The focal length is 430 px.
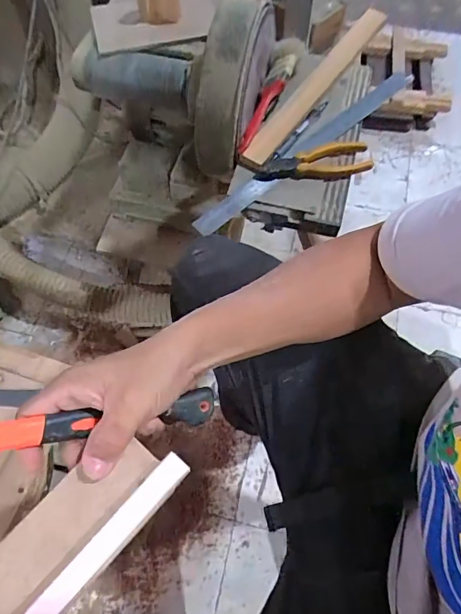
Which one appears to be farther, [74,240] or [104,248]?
[74,240]

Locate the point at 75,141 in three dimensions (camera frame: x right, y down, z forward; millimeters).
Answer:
(-509, -541, 1439)

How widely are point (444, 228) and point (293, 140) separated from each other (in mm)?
329

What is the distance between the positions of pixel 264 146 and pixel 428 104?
0.94m

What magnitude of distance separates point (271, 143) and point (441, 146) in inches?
38.87

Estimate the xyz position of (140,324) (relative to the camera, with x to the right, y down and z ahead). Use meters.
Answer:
(-0.225, 0.046, 1.072)

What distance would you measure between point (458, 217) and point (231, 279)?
253mm

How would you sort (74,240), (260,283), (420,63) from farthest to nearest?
(420,63), (74,240), (260,283)

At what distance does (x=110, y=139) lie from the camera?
4.748 ft

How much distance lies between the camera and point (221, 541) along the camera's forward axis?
847 mm

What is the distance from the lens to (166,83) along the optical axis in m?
0.73

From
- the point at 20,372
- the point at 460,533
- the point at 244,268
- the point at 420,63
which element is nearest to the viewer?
the point at 460,533

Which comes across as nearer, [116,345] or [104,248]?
[104,248]

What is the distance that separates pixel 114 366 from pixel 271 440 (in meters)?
0.20

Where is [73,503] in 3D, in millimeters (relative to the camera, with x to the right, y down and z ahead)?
(-109, 137, 290)

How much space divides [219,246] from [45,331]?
29.34 inches

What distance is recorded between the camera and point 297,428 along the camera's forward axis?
445 mm

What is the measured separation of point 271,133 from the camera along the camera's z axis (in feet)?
1.97

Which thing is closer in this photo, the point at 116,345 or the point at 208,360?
the point at 208,360

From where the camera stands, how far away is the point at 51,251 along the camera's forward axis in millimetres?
1225

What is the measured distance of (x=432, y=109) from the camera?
4.259ft

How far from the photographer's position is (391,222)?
1.306 feet

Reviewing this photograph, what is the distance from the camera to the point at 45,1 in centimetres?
142.8
